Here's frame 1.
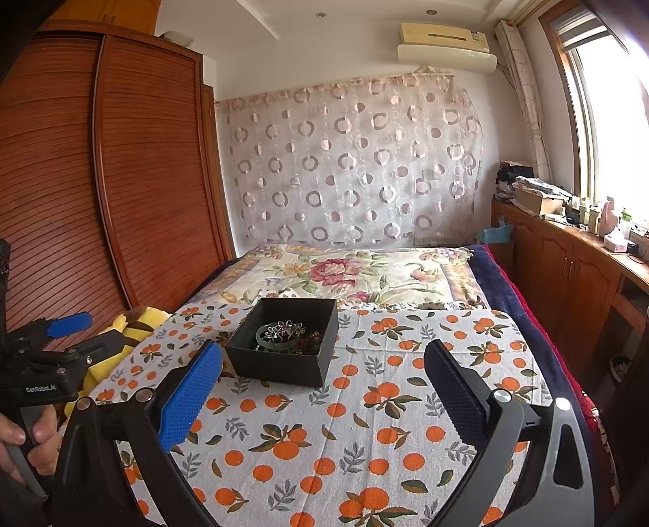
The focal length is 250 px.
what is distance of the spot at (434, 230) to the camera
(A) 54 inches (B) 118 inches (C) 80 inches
C
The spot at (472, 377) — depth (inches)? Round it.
3 inches
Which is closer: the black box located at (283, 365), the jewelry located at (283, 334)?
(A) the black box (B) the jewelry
A
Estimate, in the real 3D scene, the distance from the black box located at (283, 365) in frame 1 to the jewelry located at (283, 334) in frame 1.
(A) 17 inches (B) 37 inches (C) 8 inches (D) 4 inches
D
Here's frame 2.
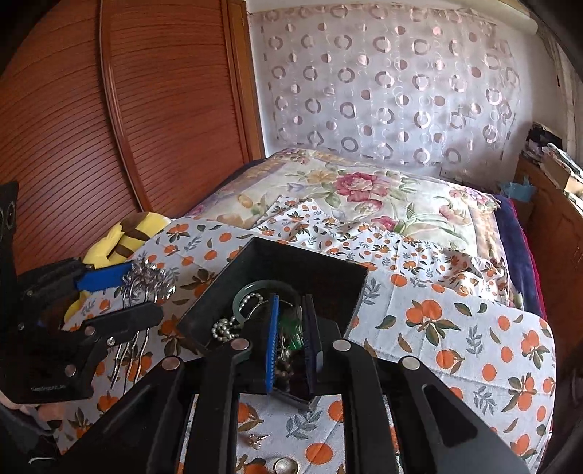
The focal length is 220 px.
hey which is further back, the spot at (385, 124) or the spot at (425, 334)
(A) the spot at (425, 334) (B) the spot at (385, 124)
B
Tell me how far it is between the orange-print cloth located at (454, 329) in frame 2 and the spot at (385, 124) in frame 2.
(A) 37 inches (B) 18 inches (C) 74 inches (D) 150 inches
C
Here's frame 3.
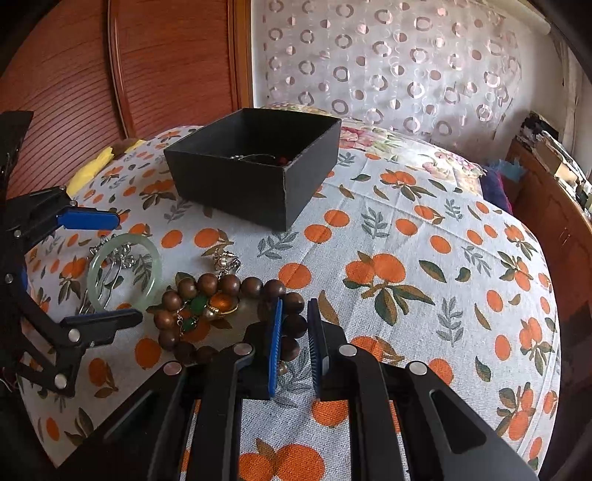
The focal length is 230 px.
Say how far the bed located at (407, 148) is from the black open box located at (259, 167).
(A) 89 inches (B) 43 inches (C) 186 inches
B
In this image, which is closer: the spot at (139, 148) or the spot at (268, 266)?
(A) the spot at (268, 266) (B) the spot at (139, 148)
A
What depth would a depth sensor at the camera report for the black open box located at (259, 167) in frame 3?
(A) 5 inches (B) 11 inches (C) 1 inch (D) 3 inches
A
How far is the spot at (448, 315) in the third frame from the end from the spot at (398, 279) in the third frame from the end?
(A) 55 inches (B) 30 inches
B
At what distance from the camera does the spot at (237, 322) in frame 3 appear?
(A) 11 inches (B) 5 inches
B
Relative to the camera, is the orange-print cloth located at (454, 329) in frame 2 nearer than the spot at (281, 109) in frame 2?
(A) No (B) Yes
B
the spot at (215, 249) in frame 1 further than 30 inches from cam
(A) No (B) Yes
B
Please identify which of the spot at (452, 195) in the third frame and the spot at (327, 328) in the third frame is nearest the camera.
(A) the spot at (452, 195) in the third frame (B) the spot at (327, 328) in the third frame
B
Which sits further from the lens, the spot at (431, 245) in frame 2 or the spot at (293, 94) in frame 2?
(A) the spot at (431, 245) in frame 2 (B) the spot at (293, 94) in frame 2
B
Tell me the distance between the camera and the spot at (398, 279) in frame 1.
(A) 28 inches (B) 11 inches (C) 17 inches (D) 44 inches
D
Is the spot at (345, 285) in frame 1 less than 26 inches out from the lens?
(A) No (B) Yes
A
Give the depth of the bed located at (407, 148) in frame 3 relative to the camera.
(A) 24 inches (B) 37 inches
B
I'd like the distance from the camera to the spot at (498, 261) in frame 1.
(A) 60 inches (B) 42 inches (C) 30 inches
A
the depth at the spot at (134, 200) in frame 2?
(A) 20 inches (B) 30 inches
B
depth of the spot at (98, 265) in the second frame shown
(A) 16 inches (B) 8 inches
A
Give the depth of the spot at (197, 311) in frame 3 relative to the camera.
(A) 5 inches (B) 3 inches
A
